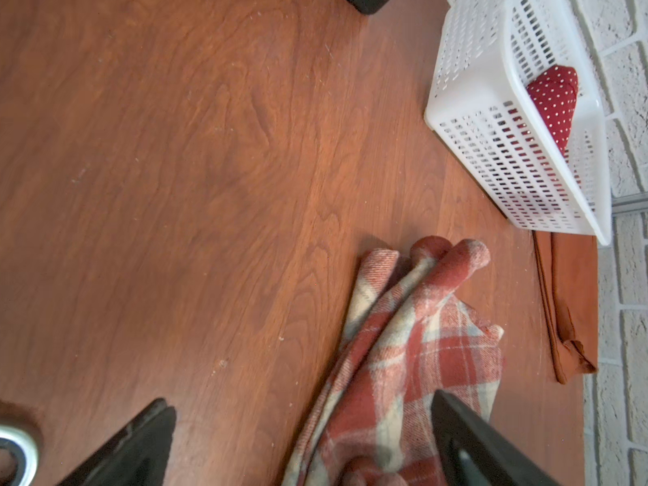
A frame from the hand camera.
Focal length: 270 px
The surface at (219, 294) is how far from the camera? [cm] The surface at (219, 294) sits about 17 cm away.
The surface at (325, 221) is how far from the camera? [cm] The surface at (325, 221) sits about 23 cm away.
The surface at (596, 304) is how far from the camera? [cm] The surface at (596, 304) sits about 60 cm away.
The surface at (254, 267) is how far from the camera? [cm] The surface at (254, 267) sits about 19 cm away.
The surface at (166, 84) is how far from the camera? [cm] The surface at (166, 84) sits about 17 cm away.
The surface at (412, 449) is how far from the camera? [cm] The surface at (412, 449) sits about 23 cm away.
